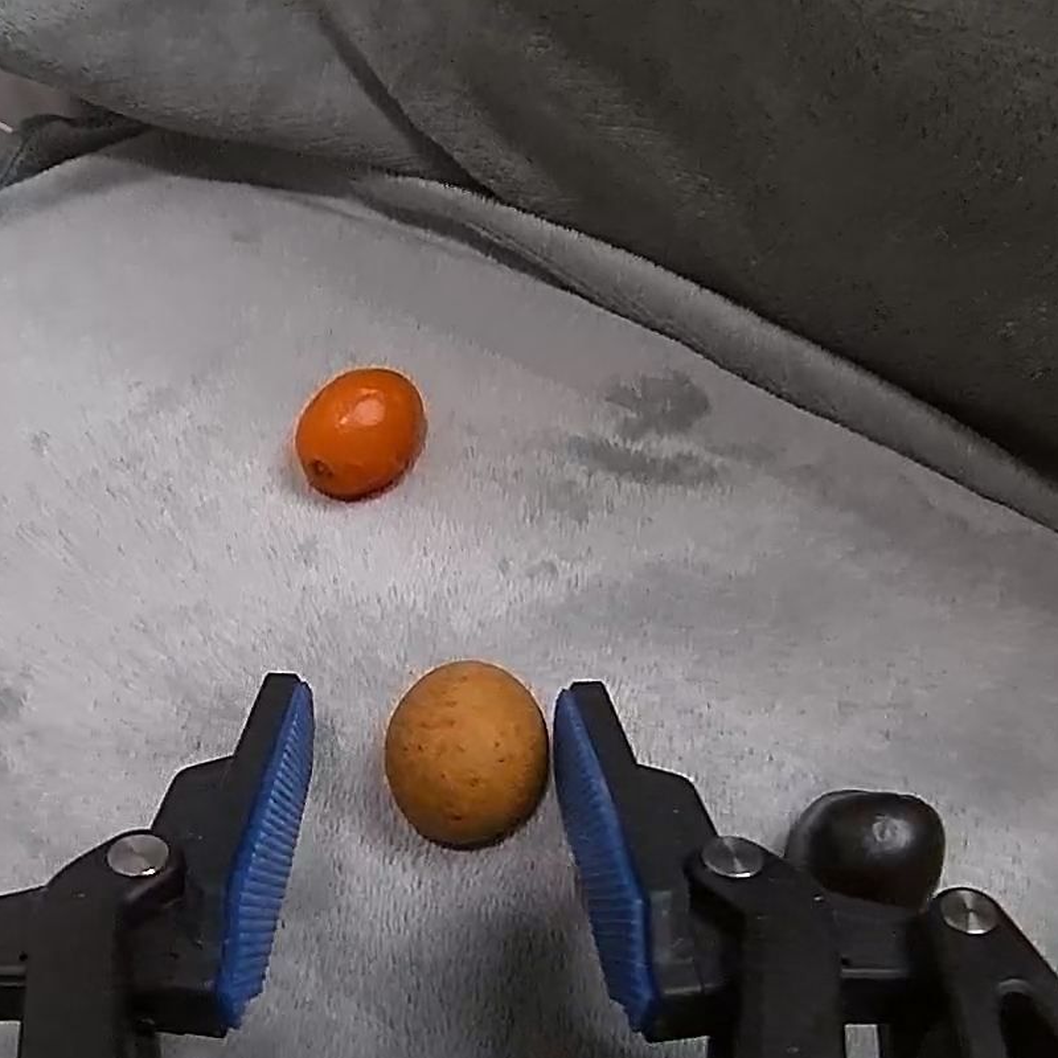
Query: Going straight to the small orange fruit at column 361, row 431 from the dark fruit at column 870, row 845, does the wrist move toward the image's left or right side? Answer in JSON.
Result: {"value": "left"}
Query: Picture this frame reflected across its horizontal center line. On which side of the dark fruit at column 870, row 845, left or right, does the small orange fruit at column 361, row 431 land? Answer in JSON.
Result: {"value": "left"}
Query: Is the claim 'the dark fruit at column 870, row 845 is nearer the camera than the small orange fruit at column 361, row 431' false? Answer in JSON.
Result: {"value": "no"}
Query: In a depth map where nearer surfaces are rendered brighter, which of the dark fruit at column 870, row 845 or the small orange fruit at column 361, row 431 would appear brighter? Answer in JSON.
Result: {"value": "the dark fruit"}
